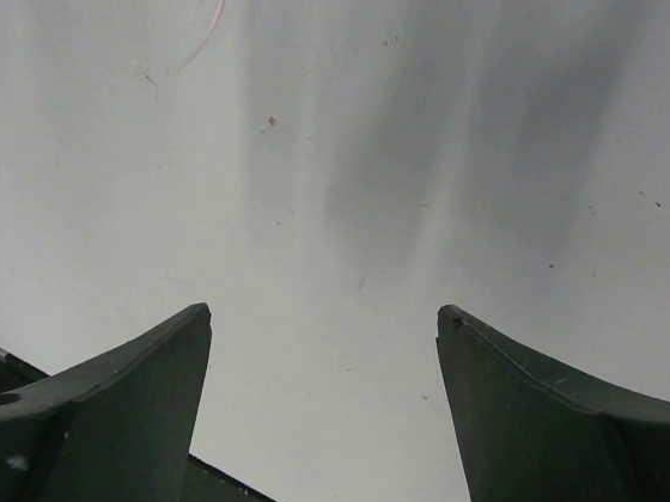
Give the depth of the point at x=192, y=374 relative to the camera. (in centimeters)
About 12.9 cm.
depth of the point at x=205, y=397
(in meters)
About 0.297 m.
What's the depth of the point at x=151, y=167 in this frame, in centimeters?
About 24.3 cm.
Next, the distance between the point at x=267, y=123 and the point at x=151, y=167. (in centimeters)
About 7.8 cm.
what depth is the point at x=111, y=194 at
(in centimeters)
About 26.3 cm.
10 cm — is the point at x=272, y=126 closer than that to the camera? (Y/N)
N.
